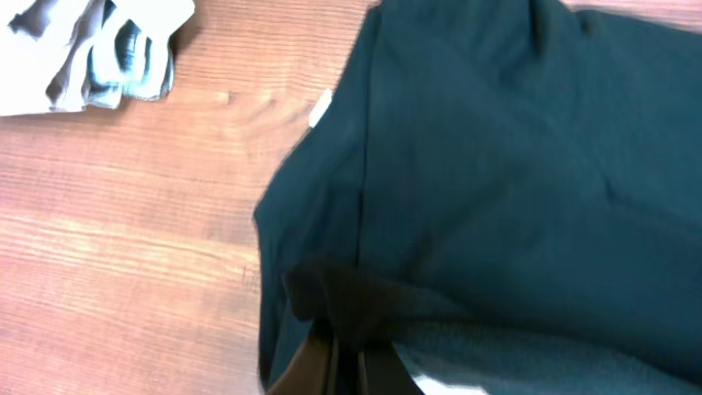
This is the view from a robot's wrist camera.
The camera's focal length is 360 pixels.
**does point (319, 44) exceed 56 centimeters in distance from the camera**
no

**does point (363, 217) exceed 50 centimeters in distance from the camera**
no

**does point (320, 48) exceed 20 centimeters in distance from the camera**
yes

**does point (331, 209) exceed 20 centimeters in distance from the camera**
yes

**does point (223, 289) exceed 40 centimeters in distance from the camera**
no

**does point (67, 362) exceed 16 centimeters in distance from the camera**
yes

